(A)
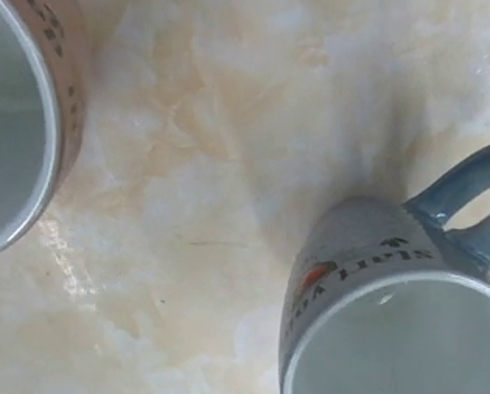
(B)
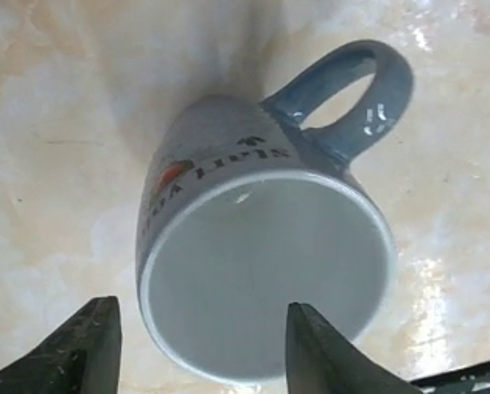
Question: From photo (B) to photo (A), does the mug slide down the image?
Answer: yes

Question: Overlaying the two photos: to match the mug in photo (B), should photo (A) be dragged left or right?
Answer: left

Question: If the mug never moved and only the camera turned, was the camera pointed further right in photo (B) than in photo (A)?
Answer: yes

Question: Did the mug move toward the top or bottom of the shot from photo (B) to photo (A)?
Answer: bottom

